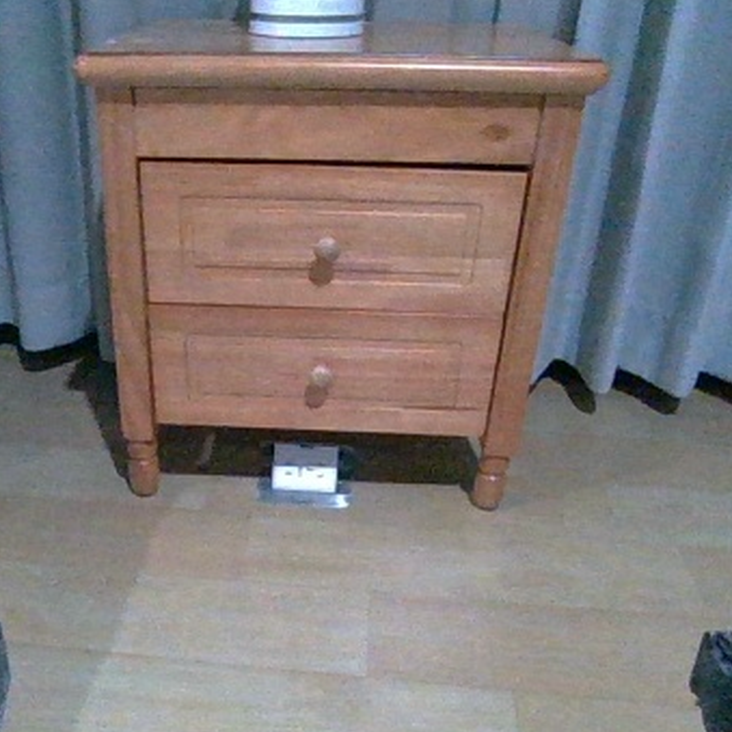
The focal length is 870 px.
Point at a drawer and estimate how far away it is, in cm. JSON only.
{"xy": [238, 234], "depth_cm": 86.0}
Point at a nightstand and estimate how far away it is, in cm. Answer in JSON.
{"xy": [335, 212], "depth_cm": 84.3}
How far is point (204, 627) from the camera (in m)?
0.857
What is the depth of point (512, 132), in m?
0.790
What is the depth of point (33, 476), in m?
1.102
